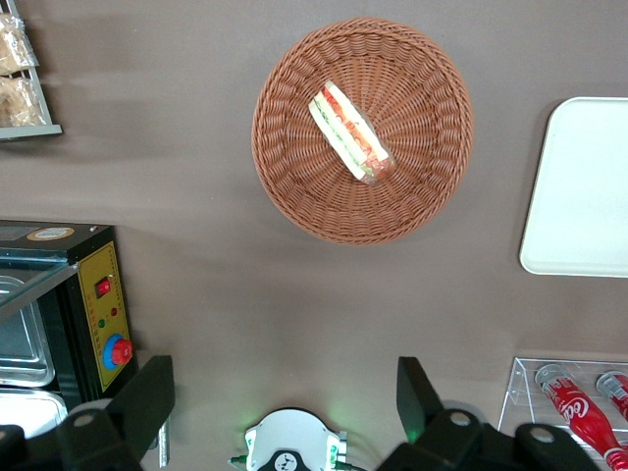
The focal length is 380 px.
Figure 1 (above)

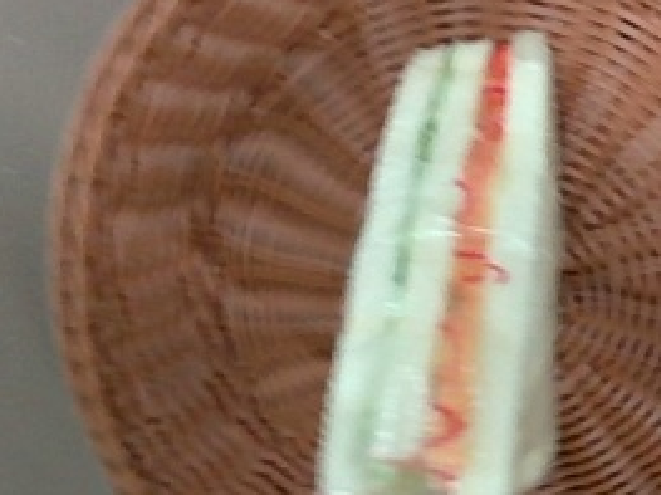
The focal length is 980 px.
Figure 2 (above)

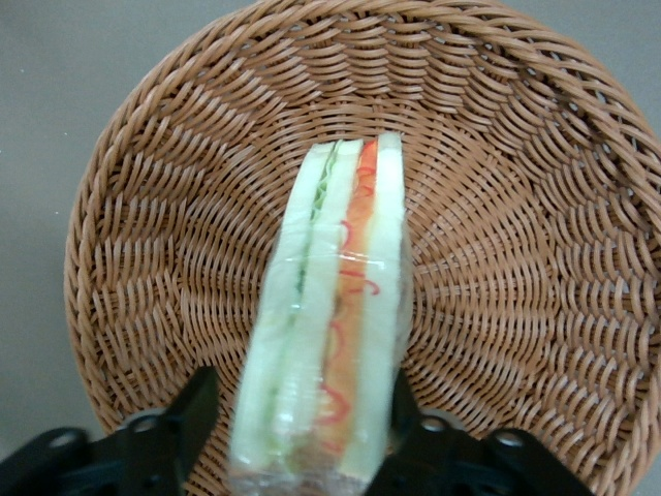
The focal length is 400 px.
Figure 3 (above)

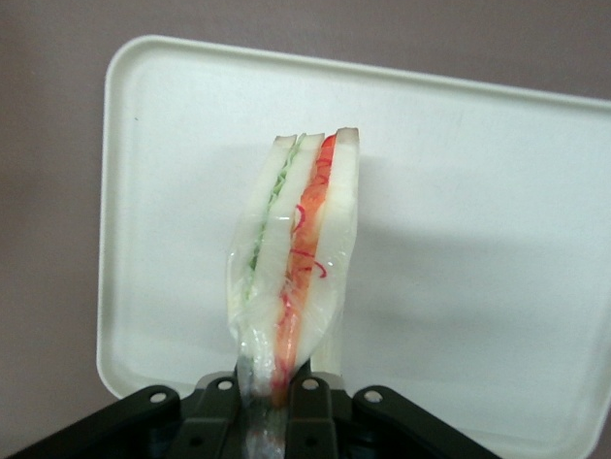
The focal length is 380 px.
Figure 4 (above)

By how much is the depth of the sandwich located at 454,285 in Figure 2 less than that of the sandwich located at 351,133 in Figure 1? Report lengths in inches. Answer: 8.1 inches
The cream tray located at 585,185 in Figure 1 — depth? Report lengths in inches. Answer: 21.9 inches
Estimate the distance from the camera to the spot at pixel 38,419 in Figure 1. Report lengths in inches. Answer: 24.7 inches
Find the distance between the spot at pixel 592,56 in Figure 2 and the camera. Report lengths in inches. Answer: 12.3 inches
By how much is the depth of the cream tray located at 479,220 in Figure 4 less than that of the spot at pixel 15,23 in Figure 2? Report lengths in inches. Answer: 5.3 inches
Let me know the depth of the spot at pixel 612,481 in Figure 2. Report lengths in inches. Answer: 13.3 inches
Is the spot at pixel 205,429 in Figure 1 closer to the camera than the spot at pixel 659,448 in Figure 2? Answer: no
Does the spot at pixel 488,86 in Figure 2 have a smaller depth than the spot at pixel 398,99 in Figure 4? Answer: no
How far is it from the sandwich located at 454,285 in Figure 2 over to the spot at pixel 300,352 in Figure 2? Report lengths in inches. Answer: 4.9 inches
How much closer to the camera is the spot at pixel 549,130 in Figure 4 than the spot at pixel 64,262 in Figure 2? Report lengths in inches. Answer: 4.0 inches
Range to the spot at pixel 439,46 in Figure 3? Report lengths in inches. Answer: 6.9 inches
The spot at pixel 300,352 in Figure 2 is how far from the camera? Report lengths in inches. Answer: 14.5 inches
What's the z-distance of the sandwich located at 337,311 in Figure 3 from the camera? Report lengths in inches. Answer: 5.2 inches
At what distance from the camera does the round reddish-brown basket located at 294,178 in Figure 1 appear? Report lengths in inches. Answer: 22.5 inches
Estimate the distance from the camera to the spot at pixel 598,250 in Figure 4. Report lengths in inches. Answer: 10.1 inches
